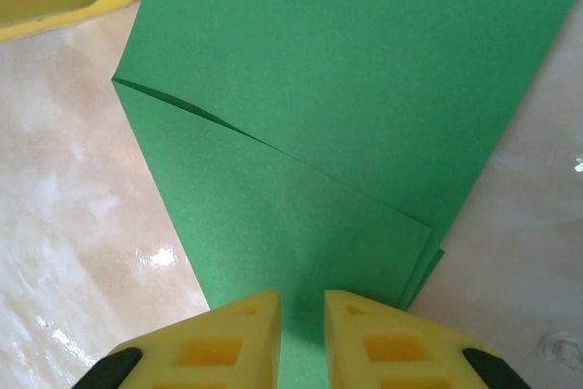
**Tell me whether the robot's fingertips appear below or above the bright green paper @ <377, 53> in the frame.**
The robot's fingertips appear below the bright green paper @ <377, 53> in the frame.

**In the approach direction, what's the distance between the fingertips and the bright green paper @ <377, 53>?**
1.2 cm in the pointing direction.

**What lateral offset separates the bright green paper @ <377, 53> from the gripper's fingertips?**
My estimate is 1.5 cm to the right.

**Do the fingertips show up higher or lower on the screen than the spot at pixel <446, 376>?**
In the picture, the fingertips appear higher than the spot at pixel <446, 376>.

